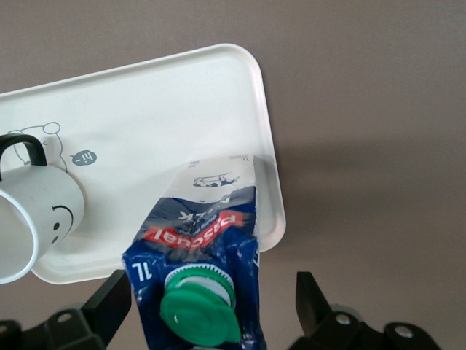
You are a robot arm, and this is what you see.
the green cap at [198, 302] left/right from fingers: left: 4 mm
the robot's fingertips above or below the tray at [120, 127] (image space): below
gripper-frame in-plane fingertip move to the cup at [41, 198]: left: 163 mm, up: 29 mm
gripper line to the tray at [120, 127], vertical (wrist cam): up: 94 mm
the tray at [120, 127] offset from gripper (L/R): left: 108 mm
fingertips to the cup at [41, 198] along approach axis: 94 mm
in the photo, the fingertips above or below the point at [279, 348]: above
